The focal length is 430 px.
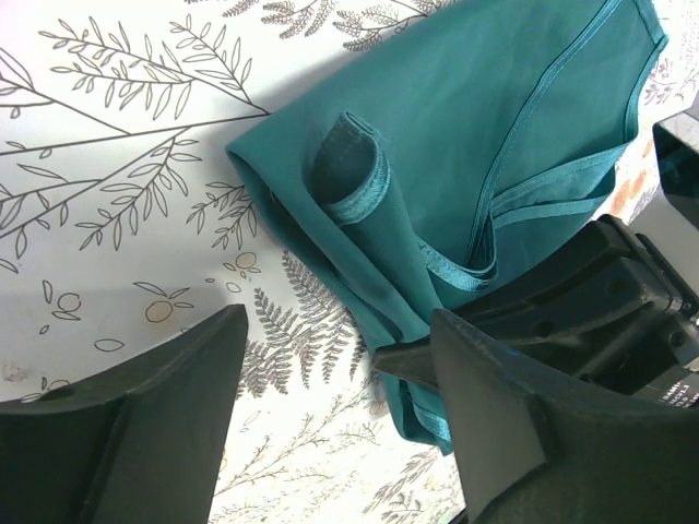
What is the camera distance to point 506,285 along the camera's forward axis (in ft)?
0.682

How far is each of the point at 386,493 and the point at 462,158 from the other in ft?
0.819

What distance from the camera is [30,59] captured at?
9.5 centimetres

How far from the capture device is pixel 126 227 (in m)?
0.123

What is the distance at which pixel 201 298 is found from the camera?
149mm

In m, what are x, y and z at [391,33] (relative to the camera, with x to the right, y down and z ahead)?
(0.019, -0.086, 0.157)

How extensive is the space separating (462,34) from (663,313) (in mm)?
134

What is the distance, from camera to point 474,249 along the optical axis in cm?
23.9

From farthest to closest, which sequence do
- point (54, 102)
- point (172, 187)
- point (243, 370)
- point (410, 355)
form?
1. point (410, 355)
2. point (243, 370)
3. point (172, 187)
4. point (54, 102)

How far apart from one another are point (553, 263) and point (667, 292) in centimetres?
4.5

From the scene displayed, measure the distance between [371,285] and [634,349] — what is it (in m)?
0.113

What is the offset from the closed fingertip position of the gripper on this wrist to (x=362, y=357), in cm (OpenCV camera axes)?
(1.2, 3.0, 7.7)

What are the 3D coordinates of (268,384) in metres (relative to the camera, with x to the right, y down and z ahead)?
(-0.032, 0.052, 0.188)

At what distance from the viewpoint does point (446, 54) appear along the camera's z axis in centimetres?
16.8

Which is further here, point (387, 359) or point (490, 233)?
point (490, 233)

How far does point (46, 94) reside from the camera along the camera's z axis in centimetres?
10.0

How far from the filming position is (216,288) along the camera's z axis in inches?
5.96

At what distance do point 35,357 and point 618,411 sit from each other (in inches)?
5.53

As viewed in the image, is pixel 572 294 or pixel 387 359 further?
pixel 387 359

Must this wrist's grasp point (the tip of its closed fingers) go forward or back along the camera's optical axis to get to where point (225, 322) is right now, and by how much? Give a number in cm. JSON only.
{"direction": "back", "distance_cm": 2.4}

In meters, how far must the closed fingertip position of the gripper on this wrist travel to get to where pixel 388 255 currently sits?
0.031

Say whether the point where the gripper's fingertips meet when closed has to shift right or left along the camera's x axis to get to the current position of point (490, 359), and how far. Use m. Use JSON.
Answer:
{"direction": "right", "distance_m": 0.035}

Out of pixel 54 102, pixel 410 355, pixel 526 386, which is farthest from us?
pixel 410 355

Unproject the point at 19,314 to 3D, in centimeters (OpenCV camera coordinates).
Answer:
(-8.7, 1.3, 11.4)

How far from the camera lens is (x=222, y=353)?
0.121 m

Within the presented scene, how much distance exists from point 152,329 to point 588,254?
0.177m

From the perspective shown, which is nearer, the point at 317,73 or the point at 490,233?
the point at 317,73
